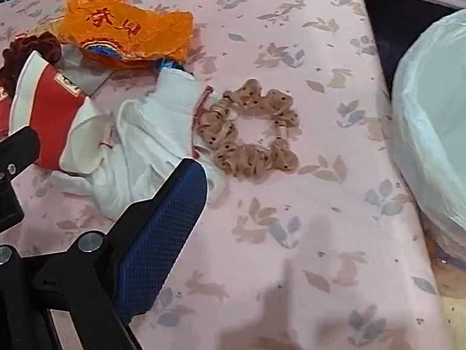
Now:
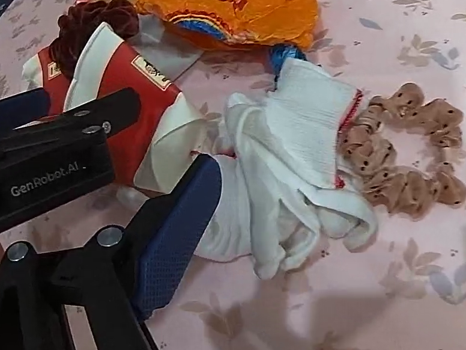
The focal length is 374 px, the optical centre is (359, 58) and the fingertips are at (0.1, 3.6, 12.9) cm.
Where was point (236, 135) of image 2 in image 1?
[118, 121]
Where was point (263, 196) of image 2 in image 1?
[137, 162]
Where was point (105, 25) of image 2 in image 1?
[35, 53]
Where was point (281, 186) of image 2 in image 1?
[152, 156]
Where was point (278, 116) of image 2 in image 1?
[153, 109]
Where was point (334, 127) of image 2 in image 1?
[190, 114]
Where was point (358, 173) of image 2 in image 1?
[209, 147]
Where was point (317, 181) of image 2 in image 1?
[180, 154]
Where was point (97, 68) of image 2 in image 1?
[31, 87]
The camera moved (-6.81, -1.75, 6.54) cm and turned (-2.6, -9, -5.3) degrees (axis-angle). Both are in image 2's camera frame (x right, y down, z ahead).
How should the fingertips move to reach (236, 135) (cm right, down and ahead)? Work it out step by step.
Match in image 1: (118, 121)
Lens distortion: too large to triangulate
Depth by eye ≈ 16.6 cm
Right of the camera ≈ -5.8 cm
Down from the camera ≈ 3.6 cm
From the fingertips = (right, down, depth) − fingertips = (-5.8, 3.6, 16.6) − (0.1, 3.6, 12.9) = (-5.9, 0.0, 3.7) cm
Is that point where the fingertips would close? no
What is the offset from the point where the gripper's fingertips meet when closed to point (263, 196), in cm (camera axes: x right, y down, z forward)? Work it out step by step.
Match in image 1: (137, 162)
Lens distortion: too large to triangulate
Depth by eye ≈ 15.8 cm
Right of the camera ≈ -4.3 cm
Down from the camera ≈ 6.3 cm
From the fingertips = (right, down, depth) − fingertips = (-4.3, 6.3, 15.8) − (0.1, 3.6, 12.9) = (-4.4, 2.7, 2.9) cm
Is that point where the fingertips would close? no
